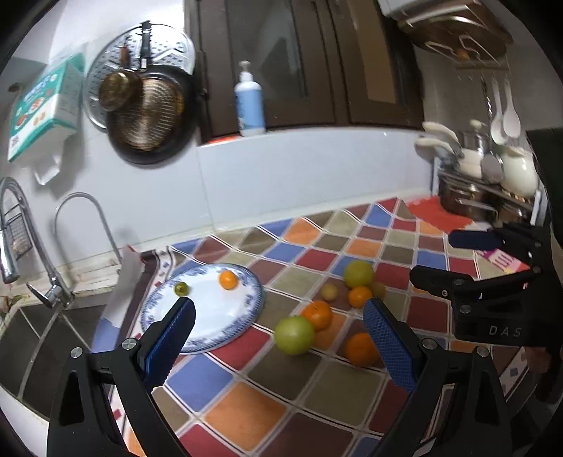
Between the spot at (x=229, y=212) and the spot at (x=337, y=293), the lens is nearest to the spot at (x=337, y=293).
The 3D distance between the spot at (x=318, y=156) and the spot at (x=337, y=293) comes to thirty-four centimetres.
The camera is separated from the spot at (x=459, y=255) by thirty-five centimetres.
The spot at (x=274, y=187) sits fifty centimetres from the camera.
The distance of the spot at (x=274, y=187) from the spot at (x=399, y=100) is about fifty-four centimetres.
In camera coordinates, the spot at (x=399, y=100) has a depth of fifty-three centimetres.
